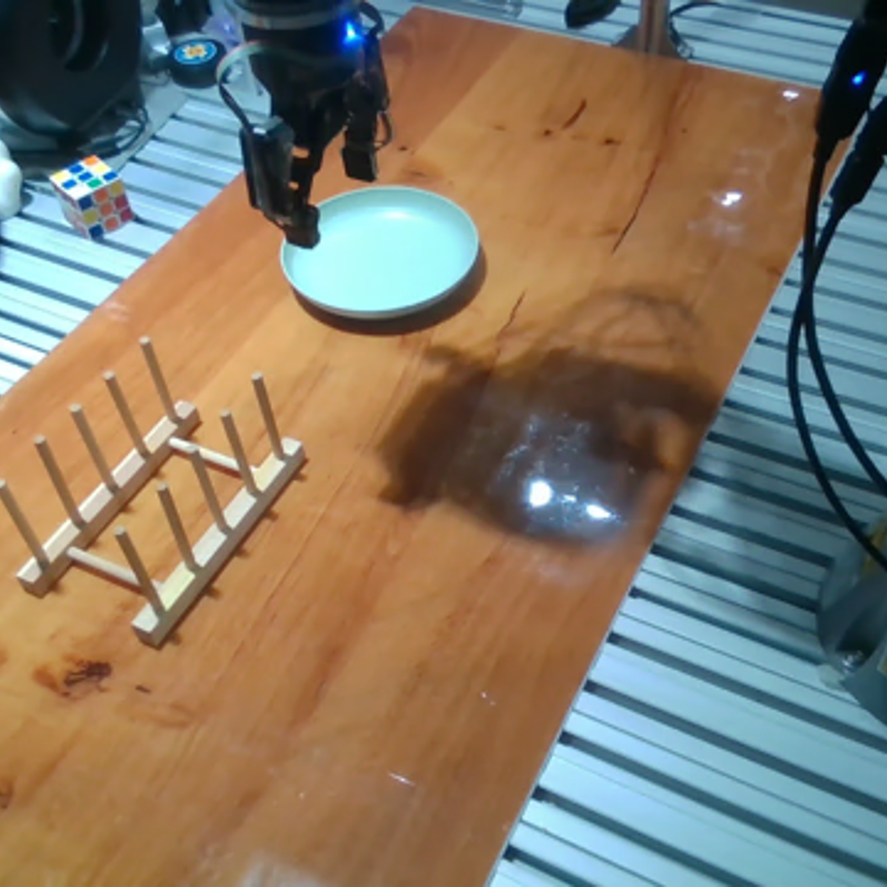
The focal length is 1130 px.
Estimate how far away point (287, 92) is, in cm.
72.1
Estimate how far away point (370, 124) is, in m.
0.818
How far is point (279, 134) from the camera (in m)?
0.733
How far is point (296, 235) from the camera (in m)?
0.787
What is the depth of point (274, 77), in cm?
71.7
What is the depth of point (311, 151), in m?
0.755
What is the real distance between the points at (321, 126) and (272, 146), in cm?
4.8
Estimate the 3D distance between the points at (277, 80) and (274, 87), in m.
0.007
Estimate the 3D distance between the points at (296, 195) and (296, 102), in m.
0.063
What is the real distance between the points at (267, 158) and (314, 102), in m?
0.054
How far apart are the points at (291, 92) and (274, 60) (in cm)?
2.2
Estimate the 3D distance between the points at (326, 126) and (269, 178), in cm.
5.5
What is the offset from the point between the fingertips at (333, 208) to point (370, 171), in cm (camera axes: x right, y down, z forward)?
2.6, -3.1, 1.6
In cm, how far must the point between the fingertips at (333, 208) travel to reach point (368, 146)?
5.2
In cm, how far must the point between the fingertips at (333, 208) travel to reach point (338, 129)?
6.8
